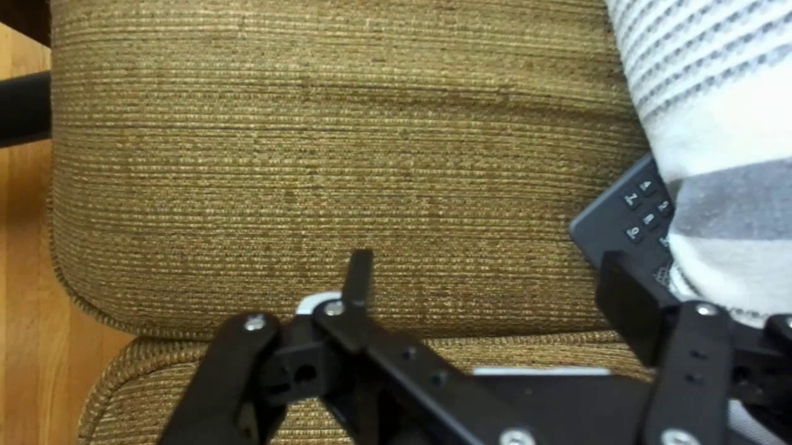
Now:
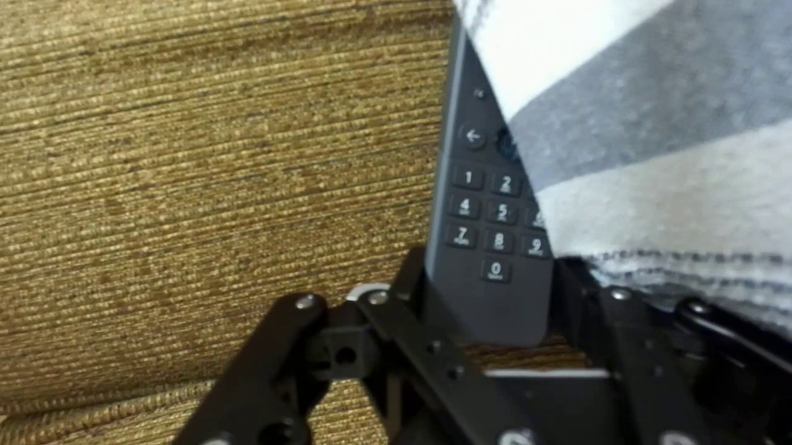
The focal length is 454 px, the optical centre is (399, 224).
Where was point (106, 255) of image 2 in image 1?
[273, 231]
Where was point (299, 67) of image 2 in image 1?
[445, 125]
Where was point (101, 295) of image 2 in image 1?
[259, 259]
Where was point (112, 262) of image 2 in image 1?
[276, 237]
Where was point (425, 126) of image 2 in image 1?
[524, 185]
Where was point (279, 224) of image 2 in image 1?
[403, 235]
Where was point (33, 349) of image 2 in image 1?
[193, 289]
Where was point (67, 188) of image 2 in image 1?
[260, 177]
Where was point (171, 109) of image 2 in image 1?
[349, 136]
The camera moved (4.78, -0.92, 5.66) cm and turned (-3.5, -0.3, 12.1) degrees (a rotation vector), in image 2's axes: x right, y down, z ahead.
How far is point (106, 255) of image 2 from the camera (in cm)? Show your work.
Same point in image 1: (273, 231)
Lens distortion: small
With the camera's turn undone = (273, 231) rotated by (3.5, 0.3, -12.1) degrees = (277, 229)
Parallax in x = 277 − 106 = 171 px
Pixels from centre = 277 − 399 = -122 px
Depth = (focal length × move right − pixels from centre × move ahead) ÷ parallax = (454 × 4.78 − (-122) × 5.66) ÷ 171 = (2170.12 − (-690.52)) ÷ 171 = 2860.64 ÷ 171 = 16.7 cm
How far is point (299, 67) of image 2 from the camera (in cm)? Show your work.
Same point in image 1: (445, 125)
Lens distortion: small
With the camera's turn undone = (445, 125) rotated by (3.5, 0.3, -12.1) degrees = (423, 88)
Parallax in x = 423 − 299 = 124 px
Pixels from centre = 423 − 399 = 24 px
Depth = (focal length × move right − pixels from centre × move ahead) ÷ parallax = (454 × 4.78 − 24 × 5.66) ÷ 124 = (2170.12 − 135.84) ÷ 124 = 2034.28 ÷ 124 = 16.4 cm
